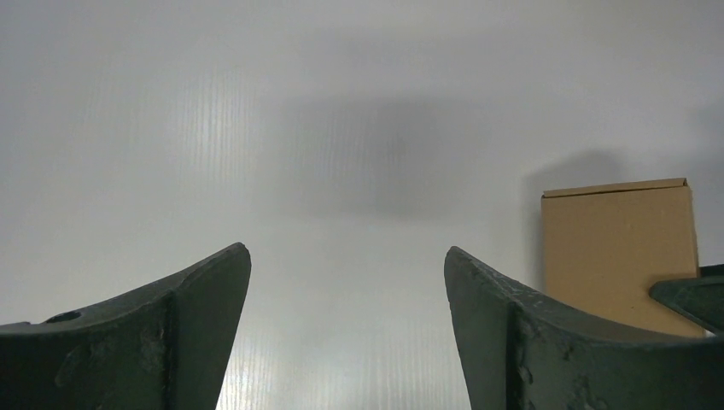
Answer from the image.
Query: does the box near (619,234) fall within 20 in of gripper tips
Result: yep
